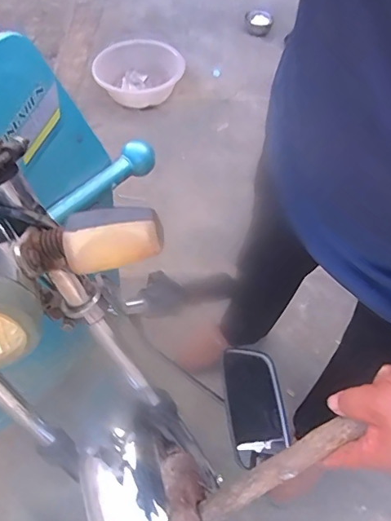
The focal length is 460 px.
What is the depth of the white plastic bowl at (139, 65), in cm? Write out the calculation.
Opposite edges: (91, 71), (185, 71)
Real size ≈ 34.8 cm
Apparent size = 185 − 91 = 94 px
Depth = focal length × real size / apparent size = 460 × 34.8 / 94 = 170.3 cm
